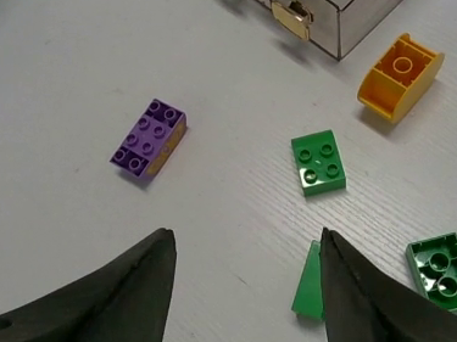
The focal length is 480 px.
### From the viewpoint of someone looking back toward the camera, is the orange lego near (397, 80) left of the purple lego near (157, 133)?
yes

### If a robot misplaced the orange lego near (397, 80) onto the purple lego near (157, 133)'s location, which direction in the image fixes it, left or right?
right

